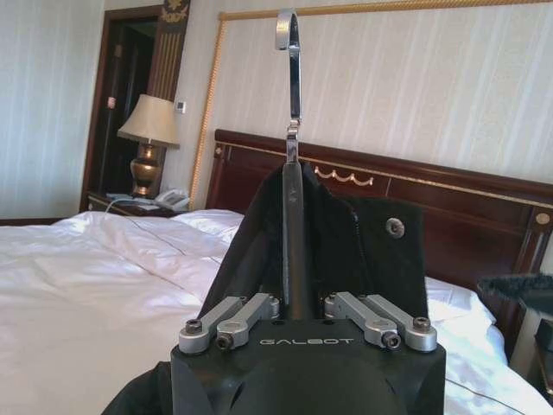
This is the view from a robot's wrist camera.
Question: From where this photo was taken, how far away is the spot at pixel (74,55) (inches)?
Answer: 122.5in

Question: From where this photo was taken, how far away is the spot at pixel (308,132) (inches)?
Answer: 80.8in

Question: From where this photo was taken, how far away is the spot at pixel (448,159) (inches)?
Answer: 65.1in

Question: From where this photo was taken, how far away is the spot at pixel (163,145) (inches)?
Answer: 97.5in

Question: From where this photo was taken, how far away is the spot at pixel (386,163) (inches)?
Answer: 68.9in

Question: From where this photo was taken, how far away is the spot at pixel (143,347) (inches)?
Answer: 28.7in

